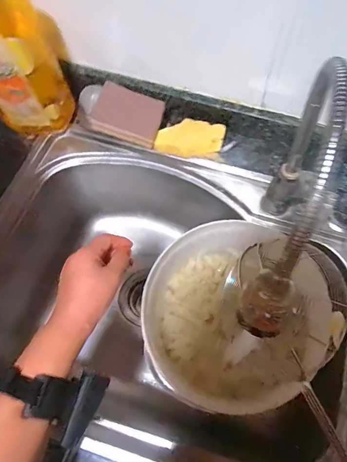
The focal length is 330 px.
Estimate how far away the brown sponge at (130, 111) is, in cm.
51.2
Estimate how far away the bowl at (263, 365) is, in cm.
46.4
